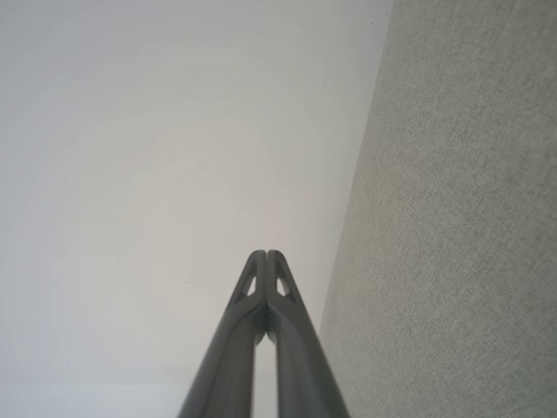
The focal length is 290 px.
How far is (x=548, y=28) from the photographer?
12.2cm

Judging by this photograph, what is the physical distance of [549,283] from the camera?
12.5 centimetres

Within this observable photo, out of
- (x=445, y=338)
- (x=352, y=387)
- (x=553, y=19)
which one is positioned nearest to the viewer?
(x=553, y=19)

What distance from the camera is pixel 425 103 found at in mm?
220

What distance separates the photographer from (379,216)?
0.301m

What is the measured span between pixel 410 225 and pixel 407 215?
0.010 meters

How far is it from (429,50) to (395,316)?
0.724 feet

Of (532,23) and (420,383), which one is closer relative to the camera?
(532,23)

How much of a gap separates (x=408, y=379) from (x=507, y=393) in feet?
0.334

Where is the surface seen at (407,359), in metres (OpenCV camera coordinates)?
(0.106, 0.125, 0.238)

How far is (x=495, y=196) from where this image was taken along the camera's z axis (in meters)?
0.153

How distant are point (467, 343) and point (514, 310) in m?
0.043

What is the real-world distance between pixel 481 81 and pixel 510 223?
0.081 meters

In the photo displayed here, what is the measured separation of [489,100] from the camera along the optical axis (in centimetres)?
15.6

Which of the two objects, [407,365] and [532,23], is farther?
[407,365]

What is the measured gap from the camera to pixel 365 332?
329mm

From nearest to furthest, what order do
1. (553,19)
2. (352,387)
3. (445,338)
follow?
1. (553,19)
2. (445,338)
3. (352,387)

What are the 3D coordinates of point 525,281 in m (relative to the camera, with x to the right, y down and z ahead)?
(0.116, 0.034, 0.136)

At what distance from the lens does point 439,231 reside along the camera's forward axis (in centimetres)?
19.9

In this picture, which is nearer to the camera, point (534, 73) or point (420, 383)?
point (534, 73)

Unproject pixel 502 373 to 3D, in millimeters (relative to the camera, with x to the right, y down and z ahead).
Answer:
(116, 85, 148)

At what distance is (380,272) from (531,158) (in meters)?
0.180

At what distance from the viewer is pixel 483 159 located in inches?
6.34
